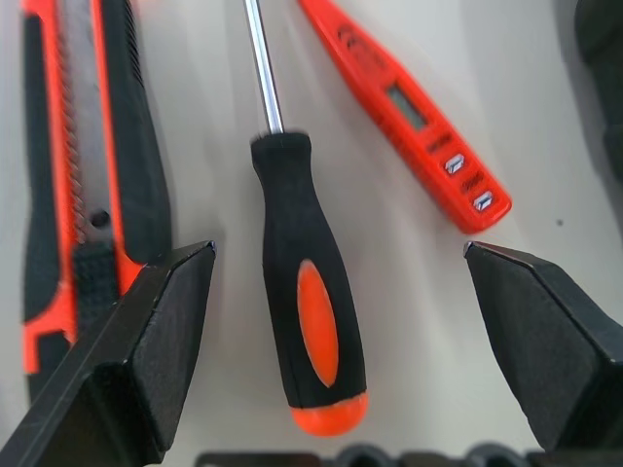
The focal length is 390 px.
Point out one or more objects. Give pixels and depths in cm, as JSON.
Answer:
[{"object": "screwdriver", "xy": [307, 311], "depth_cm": 10.2}, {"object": "utility knife", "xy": [88, 174], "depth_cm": 10.7}]

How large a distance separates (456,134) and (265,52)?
0.067 metres

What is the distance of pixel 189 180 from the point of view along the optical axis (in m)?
0.120

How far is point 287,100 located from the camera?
12.6 cm

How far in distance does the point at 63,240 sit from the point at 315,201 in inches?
2.68

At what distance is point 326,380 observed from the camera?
10.0 cm

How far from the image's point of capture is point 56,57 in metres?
0.110

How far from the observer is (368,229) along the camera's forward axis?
0.404 feet

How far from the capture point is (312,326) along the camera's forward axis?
0.333 ft

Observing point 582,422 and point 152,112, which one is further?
point 152,112

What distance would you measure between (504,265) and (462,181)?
0.041m

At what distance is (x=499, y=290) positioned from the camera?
3.38 inches

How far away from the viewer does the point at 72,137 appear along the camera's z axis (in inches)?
4.25

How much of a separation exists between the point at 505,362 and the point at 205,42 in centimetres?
12.8

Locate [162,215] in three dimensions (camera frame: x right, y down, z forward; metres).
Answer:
(-0.041, -0.006, 0.107)

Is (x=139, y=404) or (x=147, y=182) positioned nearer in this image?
(x=139, y=404)

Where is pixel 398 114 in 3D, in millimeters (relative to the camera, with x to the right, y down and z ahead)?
(28, -39, 122)
